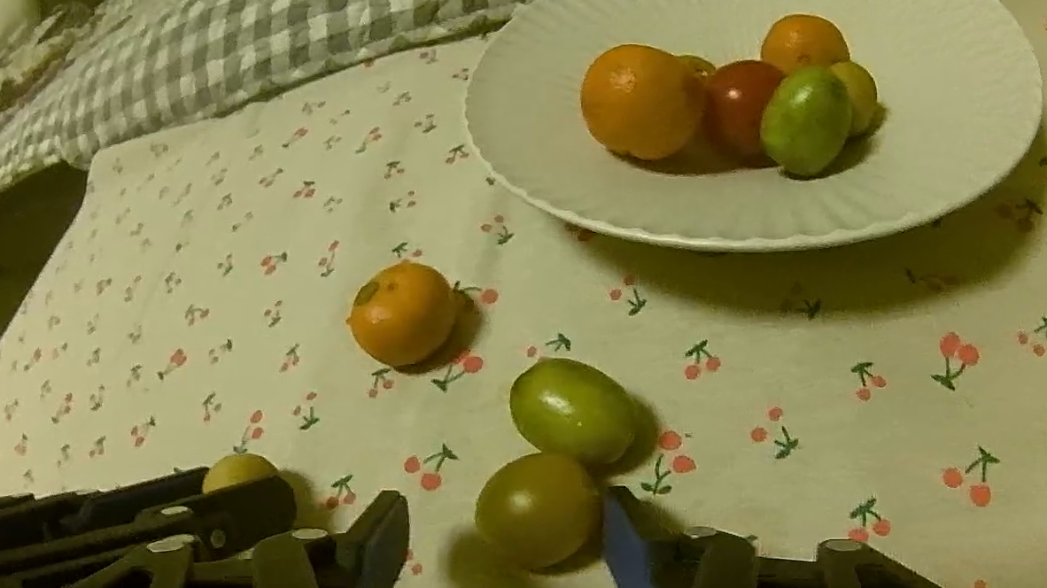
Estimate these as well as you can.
From the camera's view, can you rule out the orange at pixel (405,313) being to the right of the green fruit at pixel (570,411)? Answer in JSON.
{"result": "yes"}
Of the green fruit at pixel (570,411) and the orange at pixel (405,313), how many sit further left in the photo than the orange at pixel (405,313): none or one? Answer in JSON.
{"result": "none"}
